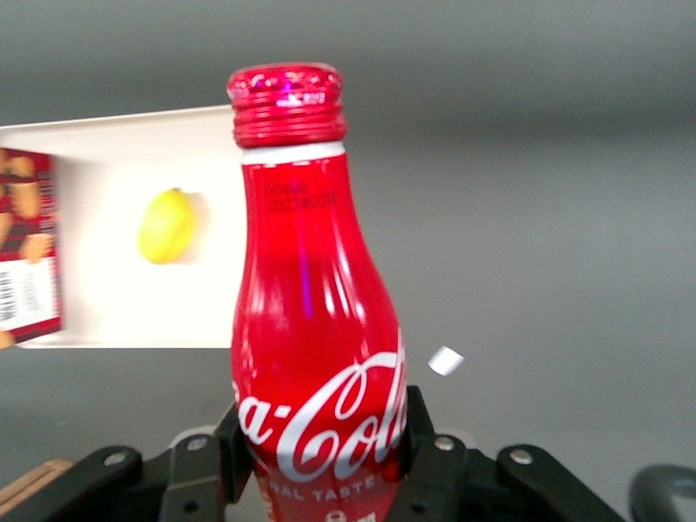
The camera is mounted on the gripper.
Which would the camera see as farther away: the red bottle seen at 309,326 or pixel 680,136? Return JSON. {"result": "pixel 680,136"}
How far does pixel 223,301 lie from the point of view of this shot? [cm] Return JSON. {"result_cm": 47.6}
Looking at this photo, what's the depth of pixel 26,66? [cm] Return JSON. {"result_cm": 49.1}
Report the depth value at pixel 554,44. [cm] Return JSON. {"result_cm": 41.6}
